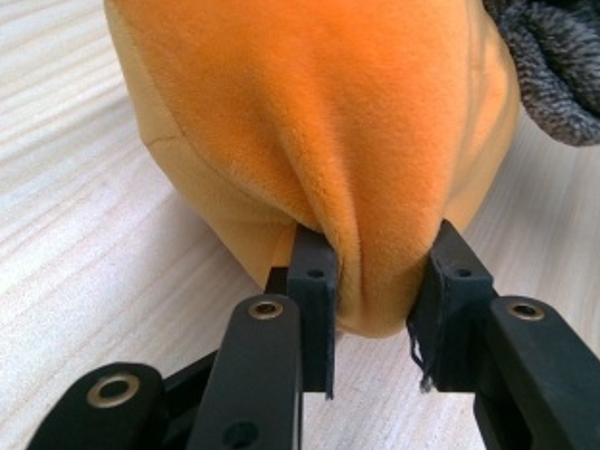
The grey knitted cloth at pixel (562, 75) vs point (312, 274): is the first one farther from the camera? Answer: yep
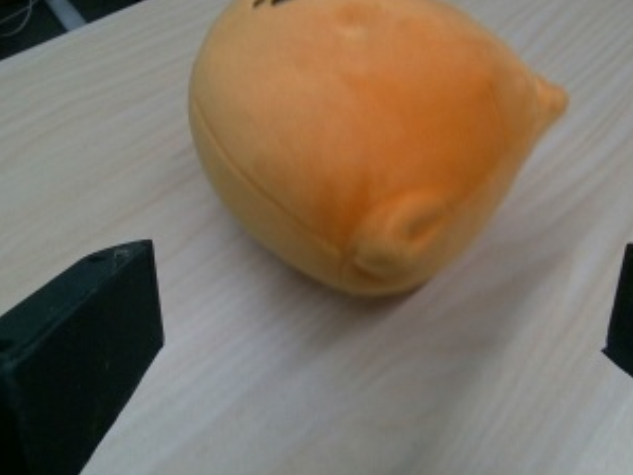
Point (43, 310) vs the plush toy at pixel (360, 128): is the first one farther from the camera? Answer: nope
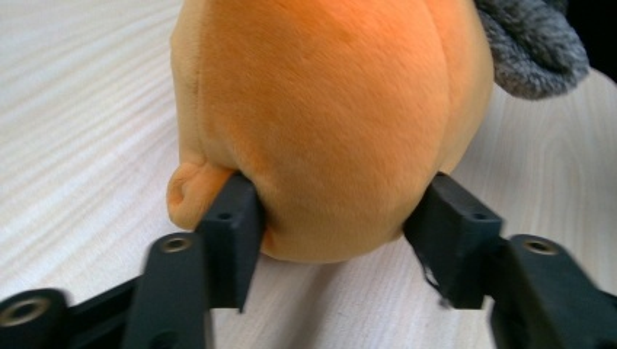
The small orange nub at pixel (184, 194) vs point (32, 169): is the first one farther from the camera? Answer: nope
